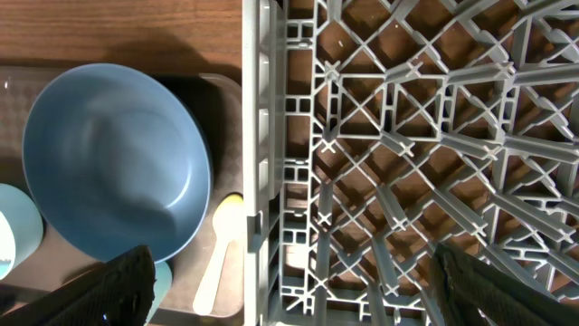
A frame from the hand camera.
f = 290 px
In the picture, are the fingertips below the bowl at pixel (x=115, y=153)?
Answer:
yes
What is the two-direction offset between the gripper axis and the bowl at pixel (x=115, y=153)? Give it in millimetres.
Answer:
left by 195 / down by 57
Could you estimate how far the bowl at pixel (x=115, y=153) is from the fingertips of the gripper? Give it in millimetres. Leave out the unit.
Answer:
306
